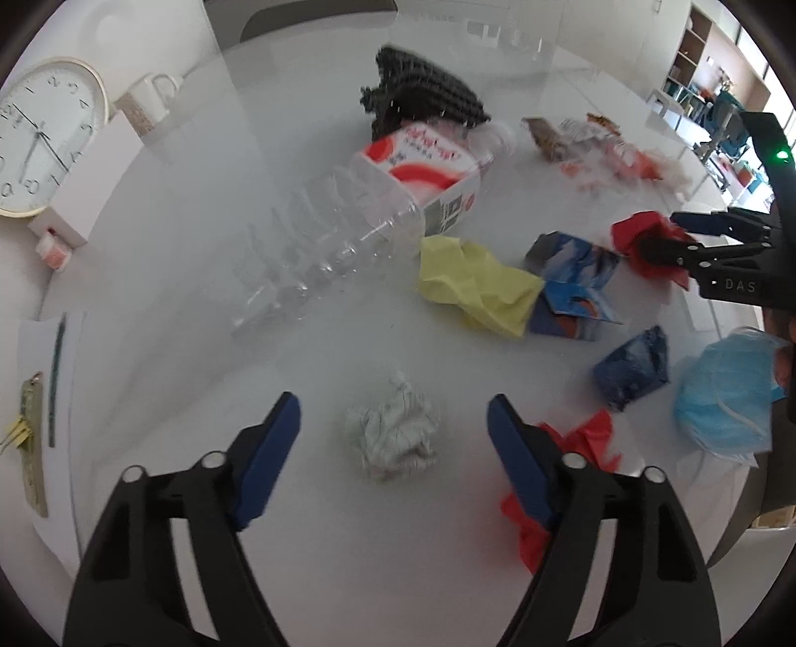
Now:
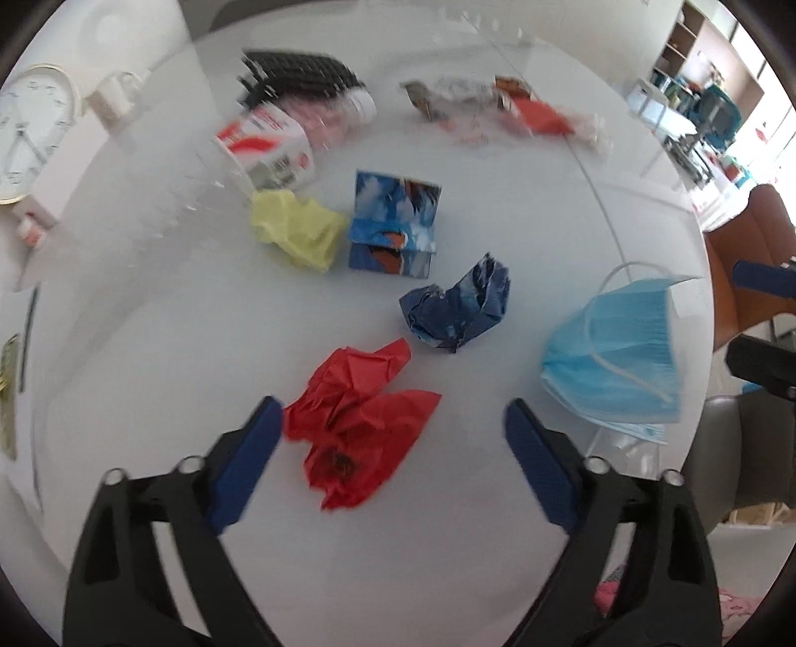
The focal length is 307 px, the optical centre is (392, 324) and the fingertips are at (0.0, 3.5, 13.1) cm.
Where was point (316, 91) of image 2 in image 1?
[456, 116]
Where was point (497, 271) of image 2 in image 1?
[662, 339]
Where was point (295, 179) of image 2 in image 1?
[454, 222]
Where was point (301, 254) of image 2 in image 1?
[496, 320]
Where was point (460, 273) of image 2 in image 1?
[624, 338]
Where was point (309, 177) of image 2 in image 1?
[461, 219]
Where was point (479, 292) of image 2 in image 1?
[653, 359]
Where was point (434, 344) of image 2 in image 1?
[614, 408]
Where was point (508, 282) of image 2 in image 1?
[667, 347]
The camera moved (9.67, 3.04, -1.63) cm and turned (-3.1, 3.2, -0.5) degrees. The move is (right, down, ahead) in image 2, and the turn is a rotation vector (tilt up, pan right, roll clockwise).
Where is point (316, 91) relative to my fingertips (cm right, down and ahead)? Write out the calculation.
Same point in image 1: (456, 116)
Lens distortion: too large to triangulate
Depth by eye ≈ 19.5 cm
Right of the camera ≈ -6.3 cm
Down from the camera ≈ -19.3 cm
From the fingertips = (right, down, depth) - fingertips = (-6.3, -19.3, 19.5) - (0.0, 3.5, 13.1) = (-6.3, -22.8, 6.4) cm
Between the fingers? no
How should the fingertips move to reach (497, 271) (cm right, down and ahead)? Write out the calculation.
Same point in image 1: (662, 339)
Lens distortion: too large to triangulate
Depth by eye ≈ 15.3 cm
Right of the camera ≈ 5.5 cm
Down from the camera ≈ -2.7 cm
From the fingertips = (right, down, depth) - fingertips = (5.5, -2.7, 15.3) - (0.0, 3.5, 13.1) = (5.5, -6.2, 2.2) cm
Between the fingers? no
